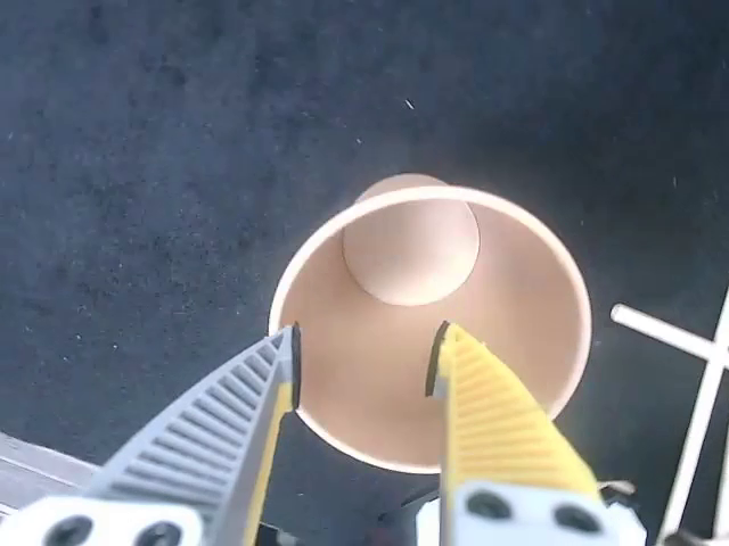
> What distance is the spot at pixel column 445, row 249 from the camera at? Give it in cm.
Roughly 20.0 centimetres.
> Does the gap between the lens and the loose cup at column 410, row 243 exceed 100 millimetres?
Yes.
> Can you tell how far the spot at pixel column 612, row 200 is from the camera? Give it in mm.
About 192 millimetres.
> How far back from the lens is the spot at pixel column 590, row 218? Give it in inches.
7.7 inches, roughly.
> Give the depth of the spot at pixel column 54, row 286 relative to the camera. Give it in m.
0.219 metres, roughly.
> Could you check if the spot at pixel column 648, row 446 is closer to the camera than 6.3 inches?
No.
